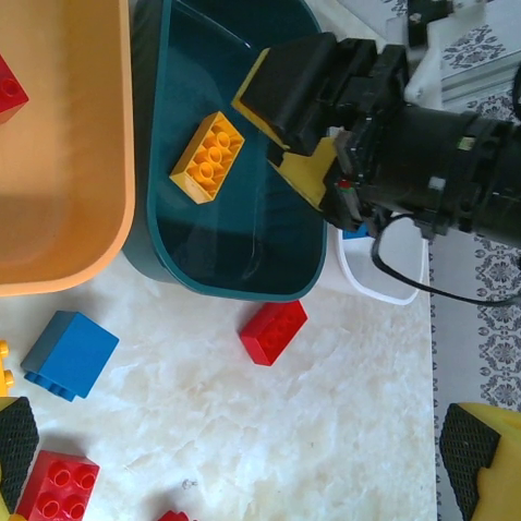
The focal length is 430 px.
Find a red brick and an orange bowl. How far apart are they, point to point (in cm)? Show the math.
Red brick: pixel (274, 330), depth ≈ 36.1 cm
Orange bowl: pixel (58, 251), depth ≈ 24.7 cm
Gap across the image ≈ 14.9 cm
Depth gap = 36.1 - 24.7 = 11.4 cm
Straight-line distance = √(gap across the image² + depth gap²) = √(14.9² + 11.4²) = 18.8 cm
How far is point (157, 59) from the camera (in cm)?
24.5
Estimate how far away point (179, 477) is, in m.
0.315
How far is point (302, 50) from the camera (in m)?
0.225
